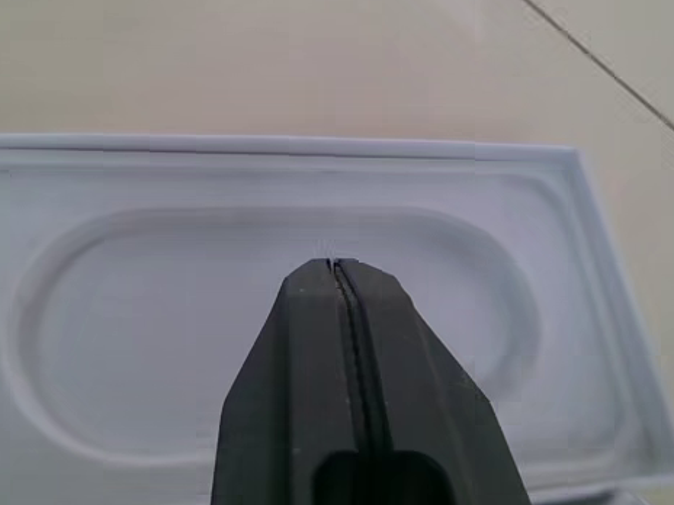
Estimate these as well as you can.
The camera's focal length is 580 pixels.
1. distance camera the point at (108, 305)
12.0 cm
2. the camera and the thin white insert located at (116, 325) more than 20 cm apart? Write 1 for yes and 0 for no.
0
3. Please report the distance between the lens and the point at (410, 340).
7.1 cm
